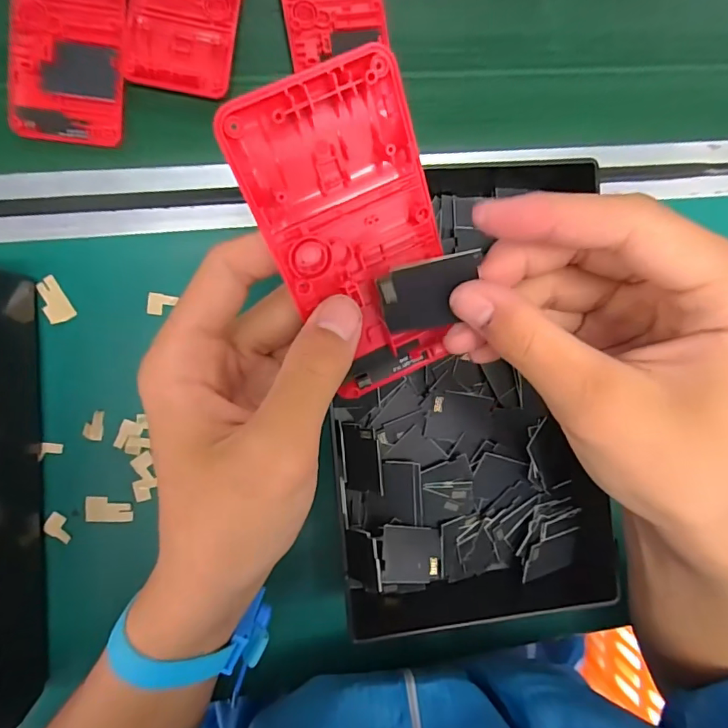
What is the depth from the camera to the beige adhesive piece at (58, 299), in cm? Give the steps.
Edge pixels: (40, 280), (66, 322)
Physical span across the line of sight ≈ 2.9 cm
Span in pixels = √((66 - 40)² + (322 - 280)²) = 49 px
Focal length ≈ 470 px
Depth = focal length · physical span / span in pixels = 470 · 2.9 / 49 = 27.8 cm
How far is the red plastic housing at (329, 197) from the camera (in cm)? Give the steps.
Edge pixels: (291, 74), (424, 366)
Physical span across the line of sight ≈ 12.1 cm
Span in pixels = √((424 - 291)² + (366 - 74)²) = 321 px
Depth = focal length · physical span / span in pixels = 470 · 12.1 / 321 = 17.7 cm
